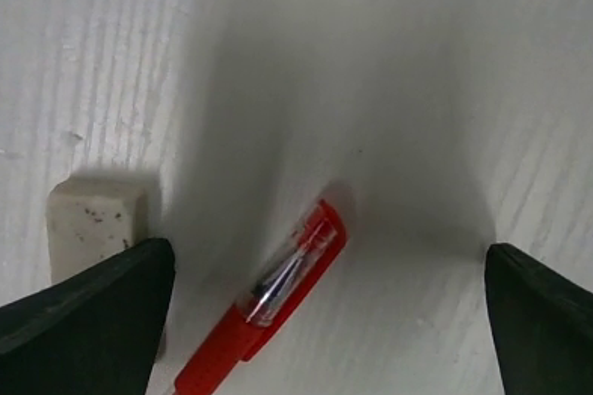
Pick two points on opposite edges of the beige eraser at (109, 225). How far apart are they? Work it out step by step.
True span ≈ 2.3 cm
Opposite edges: (47, 228), (148, 224)
Span in pixels = sqrt((148 - 47)^2 + (228 - 224)^2) = 101 px
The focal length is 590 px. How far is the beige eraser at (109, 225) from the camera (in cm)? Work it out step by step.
Depth = focal length * true span / span in pixels = 590 * 2.3 / 101 = 13.4 cm
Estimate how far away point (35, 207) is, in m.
0.14
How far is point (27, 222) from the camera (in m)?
0.14
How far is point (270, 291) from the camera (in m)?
0.15
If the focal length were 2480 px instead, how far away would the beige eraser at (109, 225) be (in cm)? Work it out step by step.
Depth = focal length * true span / span in pixels = 2480 * 2.3 / 101 = 56.5 cm
